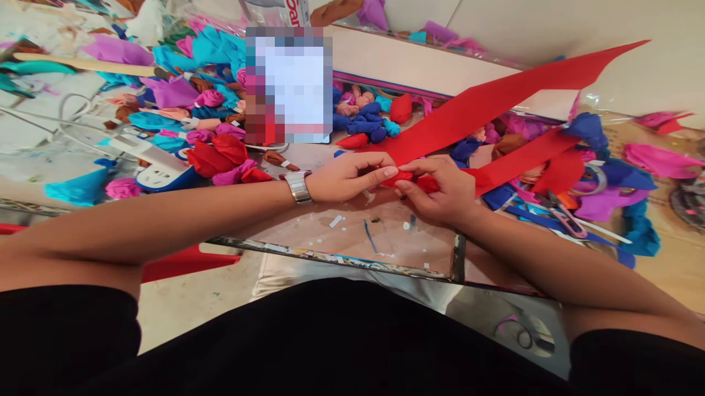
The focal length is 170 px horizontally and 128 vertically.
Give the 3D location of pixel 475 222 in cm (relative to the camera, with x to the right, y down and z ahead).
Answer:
(15.9, 4.0, 22.9)

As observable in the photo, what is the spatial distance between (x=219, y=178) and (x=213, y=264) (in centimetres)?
76.4

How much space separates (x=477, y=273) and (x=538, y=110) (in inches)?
16.30

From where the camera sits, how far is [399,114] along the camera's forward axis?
0.321 meters

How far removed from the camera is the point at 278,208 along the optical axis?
229 millimetres

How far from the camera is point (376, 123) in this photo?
0.291 meters

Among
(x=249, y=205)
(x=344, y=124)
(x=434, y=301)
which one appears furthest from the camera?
(x=434, y=301)

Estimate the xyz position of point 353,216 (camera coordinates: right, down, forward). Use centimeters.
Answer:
(-0.3, 3.7, 27.5)

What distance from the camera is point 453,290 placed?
1.518 ft

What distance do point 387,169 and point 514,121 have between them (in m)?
0.343

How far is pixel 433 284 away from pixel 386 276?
118 millimetres

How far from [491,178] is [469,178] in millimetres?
130

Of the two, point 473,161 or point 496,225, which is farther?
point 473,161

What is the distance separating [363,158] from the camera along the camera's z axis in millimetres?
217

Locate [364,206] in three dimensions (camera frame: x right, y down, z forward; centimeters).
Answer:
(1.4, 1.5, 28.3)

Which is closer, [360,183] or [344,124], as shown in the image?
[360,183]

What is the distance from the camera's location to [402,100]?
315mm

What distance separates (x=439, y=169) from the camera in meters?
0.189

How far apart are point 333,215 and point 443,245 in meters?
0.187

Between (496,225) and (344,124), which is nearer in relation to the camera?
(496,225)

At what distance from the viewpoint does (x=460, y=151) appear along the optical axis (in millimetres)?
300

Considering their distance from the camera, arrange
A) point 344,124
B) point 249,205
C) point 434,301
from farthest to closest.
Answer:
point 434,301 > point 344,124 > point 249,205

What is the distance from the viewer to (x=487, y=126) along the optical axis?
332mm
